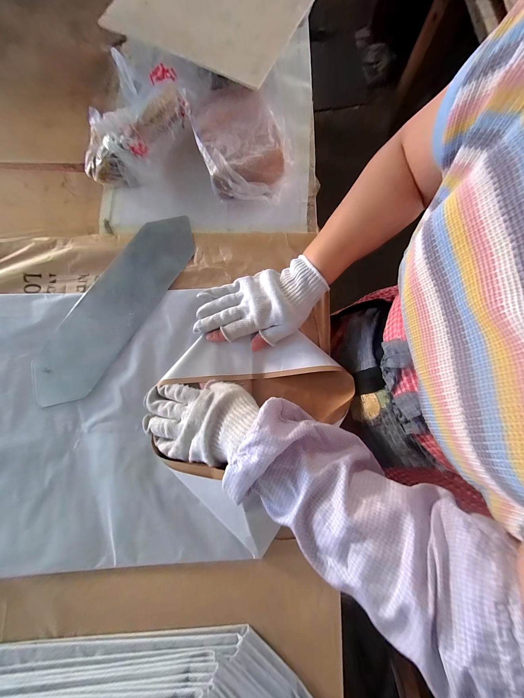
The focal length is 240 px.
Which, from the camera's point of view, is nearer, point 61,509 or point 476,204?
point 476,204

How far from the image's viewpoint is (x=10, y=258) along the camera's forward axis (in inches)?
14.84

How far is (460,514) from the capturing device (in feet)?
0.572

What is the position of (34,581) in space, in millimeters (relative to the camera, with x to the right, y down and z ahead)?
(-279, 285, 292)

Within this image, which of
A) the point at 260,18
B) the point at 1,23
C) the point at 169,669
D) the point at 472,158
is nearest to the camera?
the point at 472,158

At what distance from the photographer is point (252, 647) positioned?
0.887 ft

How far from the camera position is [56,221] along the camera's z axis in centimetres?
39.5

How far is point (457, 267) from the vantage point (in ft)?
0.627

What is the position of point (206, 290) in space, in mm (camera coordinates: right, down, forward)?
(-82, -86, 352)

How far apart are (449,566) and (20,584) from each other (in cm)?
46.0

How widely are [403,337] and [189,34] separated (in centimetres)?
53.9

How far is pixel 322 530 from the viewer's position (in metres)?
0.193

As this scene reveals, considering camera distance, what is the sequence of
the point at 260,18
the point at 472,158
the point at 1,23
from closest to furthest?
the point at 472,158 < the point at 260,18 < the point at 1,23

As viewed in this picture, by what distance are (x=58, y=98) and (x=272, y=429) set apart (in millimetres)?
715

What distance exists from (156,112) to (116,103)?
181 mm

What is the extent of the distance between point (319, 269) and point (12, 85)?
2.323 ft

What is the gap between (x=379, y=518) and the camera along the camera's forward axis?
182 mm

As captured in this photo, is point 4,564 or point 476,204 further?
point 4,564

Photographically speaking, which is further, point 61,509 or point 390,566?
point 61,509

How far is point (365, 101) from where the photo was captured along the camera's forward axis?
1264mm

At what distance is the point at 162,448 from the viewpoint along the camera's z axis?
11.79 inches

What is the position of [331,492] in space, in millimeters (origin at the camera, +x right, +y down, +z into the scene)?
(59, 122, 202)

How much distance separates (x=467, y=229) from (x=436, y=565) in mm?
245
